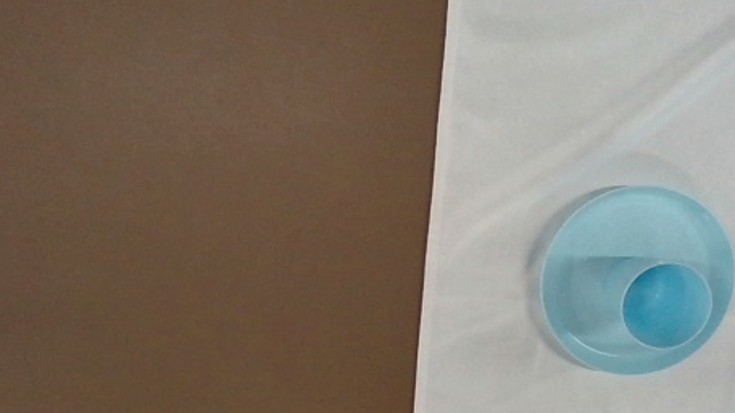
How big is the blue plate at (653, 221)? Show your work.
Real size: about 18.5 cm
Edge pixels: (542, 279), (734, 279)
Apparent size = 734 - 542 = 192 px
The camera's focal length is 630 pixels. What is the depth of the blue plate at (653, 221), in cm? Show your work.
Depth = focal length * real size / apparent size = 630 * 18.5 / 192 = 60.7 cm
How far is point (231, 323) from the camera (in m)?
0.628
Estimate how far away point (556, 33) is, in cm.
56.0
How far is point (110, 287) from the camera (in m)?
0.623
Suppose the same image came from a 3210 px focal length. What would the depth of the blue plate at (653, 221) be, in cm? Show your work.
Depth = focal length * real size / apparent size = 3210 * 18.5 / 192 = 309.3 cm
